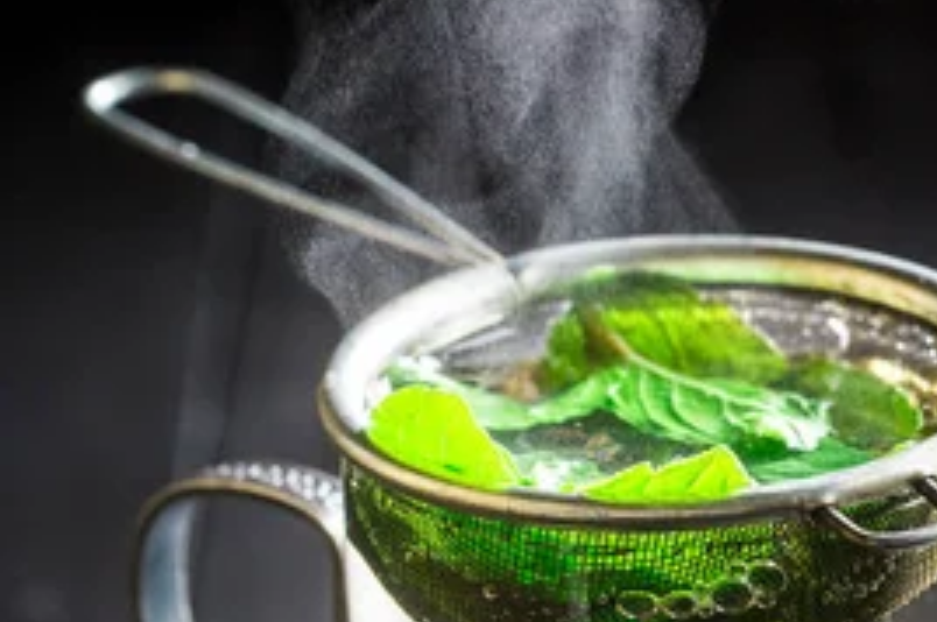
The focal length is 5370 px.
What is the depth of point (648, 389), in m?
0.59
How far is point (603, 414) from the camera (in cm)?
59.0
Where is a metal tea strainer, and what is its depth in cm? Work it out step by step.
Pixel: (589, 546)
Edge pixels: (85, 99), (917, 595)
Apparent size = sqrt((917 - 85)^2 + (595 - 99)^2) = 969 px
Real size ≈ 10.1 cm
Distance from the camera = focal length * real size / apparent size = 5370 * 10.1 / 969 = 56.0 cm
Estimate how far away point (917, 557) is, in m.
0.56
